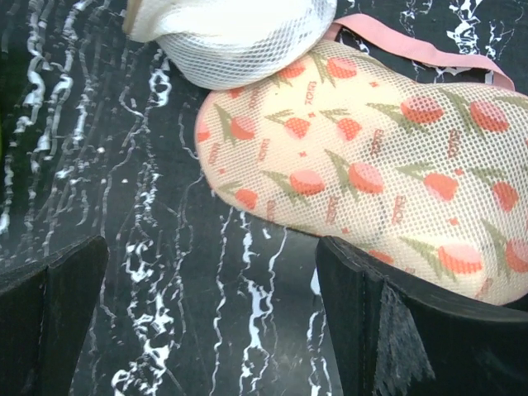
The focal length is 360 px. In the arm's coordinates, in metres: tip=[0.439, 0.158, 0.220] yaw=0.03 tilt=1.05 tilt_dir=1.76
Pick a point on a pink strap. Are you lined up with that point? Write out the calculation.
Pink strap: at (401, 45)
Where the gripper would land if lowered vertically: (276, 250)
Error right in the picture ~ 0.125 m
Error up in the picture ~ 0.189 m
Picture right, in the arm's axes = (cos(yaw), sin(yaw)) = (cos(0.03), sin(0.03)) = (1.000, 0.030)
Picture up, in the arm's axes = (-sin(yaw), cos(yaw)) = (-0.030, 1.000)
Move = error right * picture right + error up * picture up = 0.125 * (1.000, 0.030) + 0.189 * (-0.030, 1.000) = (0.119, 0.193) m
Goal = tip + move = (0.439, 0.158) + (0.119, 0.193) = (0.558, 0.351) m
Distance to move = sqrt(0.119**2 + 0.193**2) = 0.227 m
Lined up (within 0.02 m)? 0.227 >= 0.02, so no
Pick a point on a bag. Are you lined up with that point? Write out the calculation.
Bag: at (372, 158)
Where the gripper would land if lowered vertically: (276, 250)
Error right in the picture ~ 0.084 m
Error up in the picture ~ 0.068 m
Picture right, in the arm's axes = (cos(yaw), sin(yaw)) = (cos(0.03), sin(0.03)) = (1.000, 0.030)
Picture up, in the arm's axes = (-sin(yaw), cos(yaw)) = (-0.030, 1.000)
Move = error right * picture right + error up * picture up = 0.084 * (1.000, 0.030) + 0.068 * (-0.030, 1.000) = (0.082, 0.071) m
Goal = tip + move = (0.439, 0.158) + (0.082, 0.071) = (0.521, 0.229) m
Distance to move = sqrt(0.082**2 + 0.071**2) = 0.108 m
Lined up (within 0.02 m)? 0.108 >= 0.02, so no
